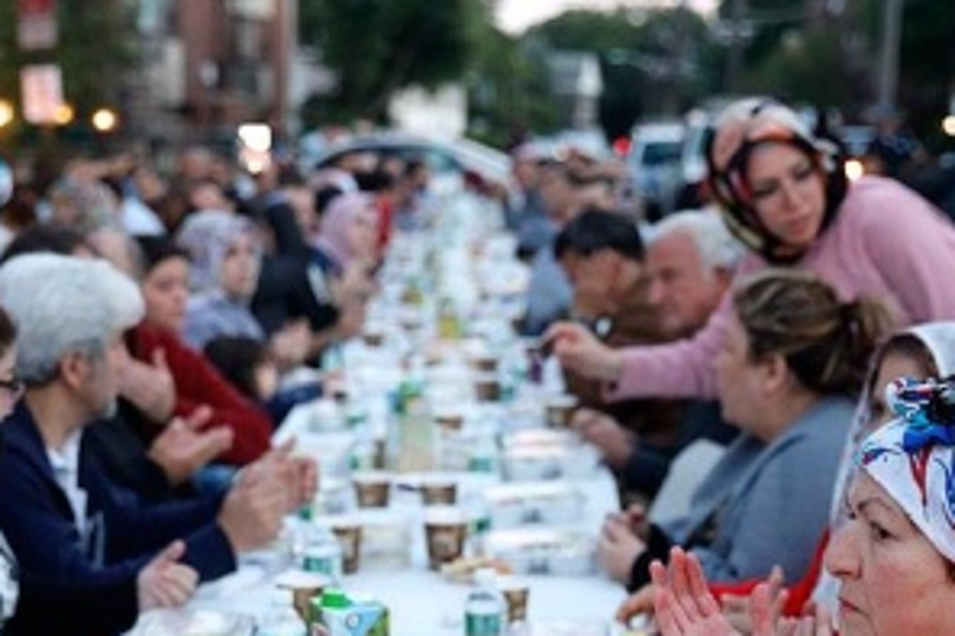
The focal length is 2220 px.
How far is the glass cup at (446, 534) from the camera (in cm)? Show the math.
Edges: (438, 506), (438, 570)
True span ~ 15.0 cm
Span in pixels = 570 - 506 = 64 px
Distance from the camera = focal length * true span / span in pixels = 2220 * 15.0 / 64 = 520.3 cm
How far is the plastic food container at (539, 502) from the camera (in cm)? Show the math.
Edges: (484, 506), (583, 502)
True span ~ 26.2 cm
Span in pixels = sqrt((583 - 484)**2 + (506 - 502)**2) = 99 px
Distance from the camera = focal length * true span / span in pixels = 2220 * 26.2 / 99 = 587.5 cm
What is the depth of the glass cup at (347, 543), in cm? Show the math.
Edges: (341, 515), (357, 572)
True span ~ 13.9 cm
Span in pixels = sqrt((357 - 341)**2 + (572 - 515)**2) = 59 px
Distance from the camera = focal length * true span / span in pixels = 2220 * 13.9 / 59 = 523.0 cm
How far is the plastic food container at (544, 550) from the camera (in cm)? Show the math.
Edges: (482, 548), (594, 550)
True span ~ 27.1 cm
Span in pixels = sqrt((594 - 482)**2 + (550 - 548)**2) = 112 px
Distance from the camera = focal length * true span / span in pixels = 2220 * 27.1 / 112 = 537.2 cm
